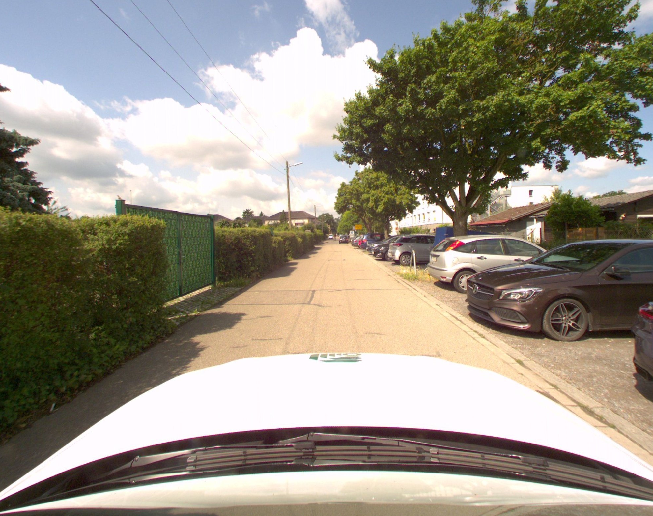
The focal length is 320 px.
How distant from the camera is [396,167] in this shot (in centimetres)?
1153

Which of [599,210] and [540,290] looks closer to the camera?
[540,290]

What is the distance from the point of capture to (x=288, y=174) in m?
25.8

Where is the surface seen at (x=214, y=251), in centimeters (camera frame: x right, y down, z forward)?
(-338, -22, 975)

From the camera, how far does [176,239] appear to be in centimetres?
754

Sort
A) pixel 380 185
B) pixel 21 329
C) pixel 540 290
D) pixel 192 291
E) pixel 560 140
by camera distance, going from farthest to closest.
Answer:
pixel 380 185
pixel 560 140
pixel 192 291
pixel 540 290
pixel 21 329

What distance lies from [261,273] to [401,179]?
6.34 meters

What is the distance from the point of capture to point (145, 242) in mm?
4638

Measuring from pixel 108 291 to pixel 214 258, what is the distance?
534 cm

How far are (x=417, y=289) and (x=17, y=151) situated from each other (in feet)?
61.3

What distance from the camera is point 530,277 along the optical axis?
4.80 metres

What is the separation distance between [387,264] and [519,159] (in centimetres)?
803

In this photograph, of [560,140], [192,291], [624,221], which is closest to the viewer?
[192,291]

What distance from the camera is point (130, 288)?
4.45 metres

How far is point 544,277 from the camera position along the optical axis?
15.4ft

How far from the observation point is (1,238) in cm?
267

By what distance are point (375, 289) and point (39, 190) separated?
1632 centimetres

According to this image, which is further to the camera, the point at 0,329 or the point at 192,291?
the point at 192,291

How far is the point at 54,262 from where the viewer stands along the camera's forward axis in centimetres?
326

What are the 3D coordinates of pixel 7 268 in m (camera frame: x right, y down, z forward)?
(-2.65, 0.08, 2.71)

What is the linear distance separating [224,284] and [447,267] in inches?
257

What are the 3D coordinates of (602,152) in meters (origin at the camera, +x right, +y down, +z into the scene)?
(7.24, -2.72, 8.08)

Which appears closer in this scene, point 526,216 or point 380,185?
point 526,216
